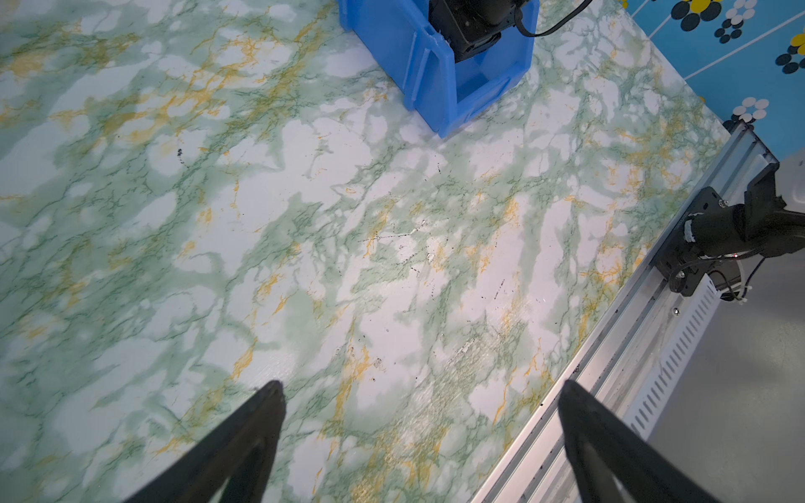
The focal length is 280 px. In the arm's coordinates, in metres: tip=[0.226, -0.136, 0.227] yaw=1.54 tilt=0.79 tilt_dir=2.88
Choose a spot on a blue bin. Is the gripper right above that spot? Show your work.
Blue bin: pixel (451, 89)
Where the gripper would land: (365, 352)
Error right in the picture ≈ 0.073 m
Error up in the picture ≈ 0.249 m
Picture right, in the arm's axes = (cos(yaw), sin(yaw)) = (cos(1.54), sin(1.54)) = (0.031, 1.000)
Picture up, in the arm's axes = (-sin(yaw), cos(yaw)) = (-1.000, 0.031)
Move = error right × picture right + error up × picture up = 0.073 × (0.031, 1.000) + 0.249 × (-1.000, 0.031) = (-0.247, 0.081) m
Goal = tip + move = (0.226, -0.136) + (-0.247, 0.081) = (-0.021, -0.055) m
Distance to move = √((-0.247)² + 0.081²) = 0.260 m
Lined up (within 0.02 m)? 0.260 ≥ 0.02, so no
